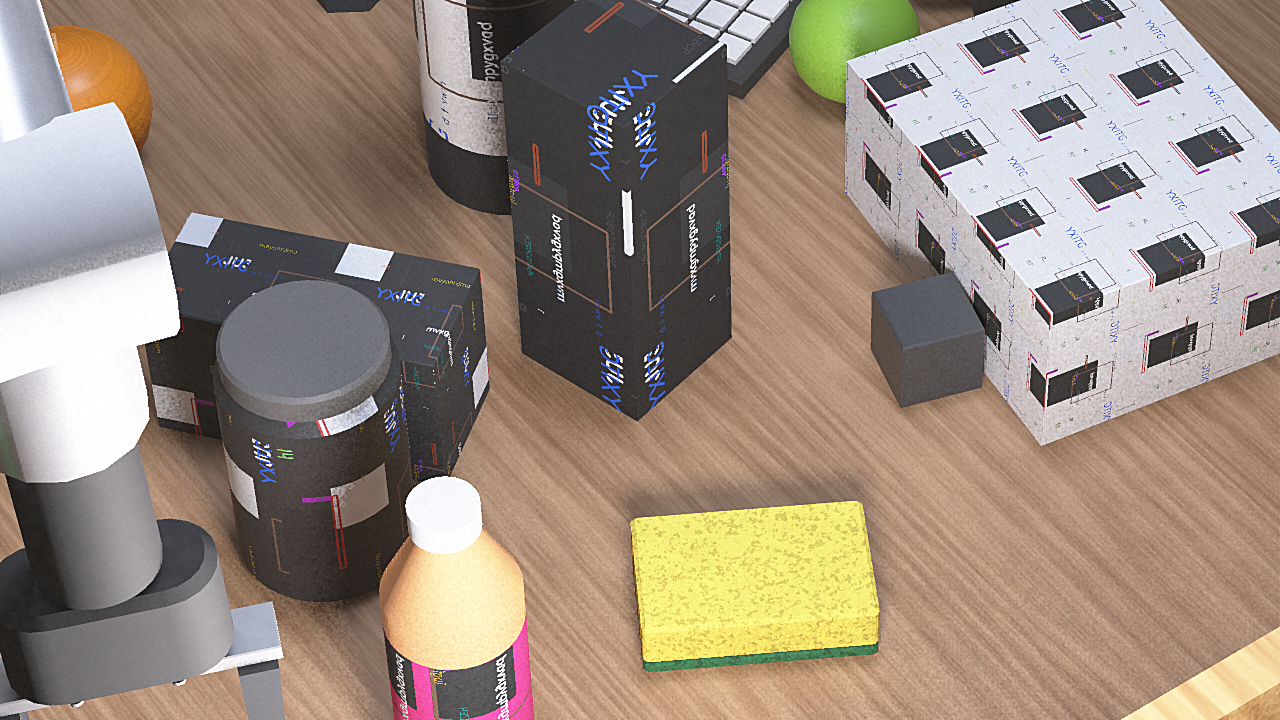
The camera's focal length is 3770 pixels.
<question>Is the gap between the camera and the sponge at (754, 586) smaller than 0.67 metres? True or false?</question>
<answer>False.</answer>
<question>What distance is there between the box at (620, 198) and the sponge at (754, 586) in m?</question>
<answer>~0.18 metres.</answer>
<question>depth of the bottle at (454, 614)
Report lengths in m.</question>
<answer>~1.52 metres.</answer>
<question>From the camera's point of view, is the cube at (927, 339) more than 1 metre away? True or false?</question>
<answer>True.</answer>
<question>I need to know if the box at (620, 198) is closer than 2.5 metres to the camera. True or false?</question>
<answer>True.</answer>
